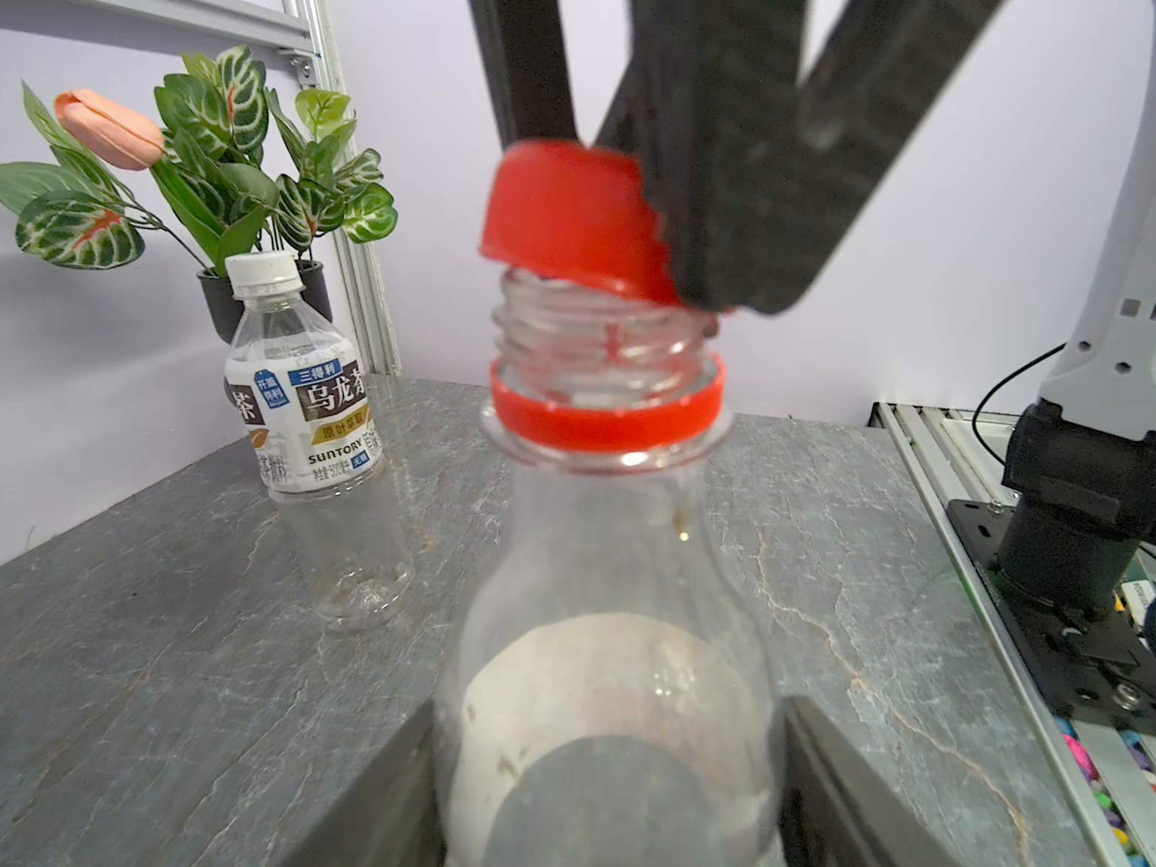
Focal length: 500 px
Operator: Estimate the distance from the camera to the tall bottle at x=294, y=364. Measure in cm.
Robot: 25.1
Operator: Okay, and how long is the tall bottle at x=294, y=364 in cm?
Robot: 21.5
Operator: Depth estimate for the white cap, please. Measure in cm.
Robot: 24.1
